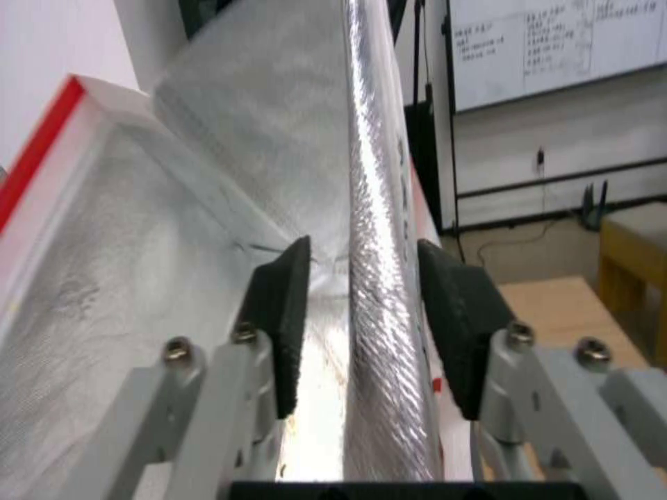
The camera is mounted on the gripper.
Input: Give me the depth of the surface at (482, 251). Tell me briefly.
Output: Estimated at 244 centimetres.
Input: Compare the depth of the surface at (543, 238) and the surface at (636, 71); which is closer to the camera? Tell me briefly.
Output: The surface at (636, 71) sits closer.
Input: What's the distance between the surface at (543, 238) and the surface at (27, 71)? Tell me briefly.
Output: It comes to 275 centimetres.
Input: Range to the surface at (546, 253)? Tell me briefly.
Output: The depth is 223 centimetres.
Input: Give me the range from the camera to the surface at (27, 71). Tell me briefly.
Output: Its depth is about 75 centimetres.
Input: Camera-wise, the surface at (629, 157) or the surface at (171, 42), which is closer? Tell me briefly.
Output: The surface at (171, 42) is in front.
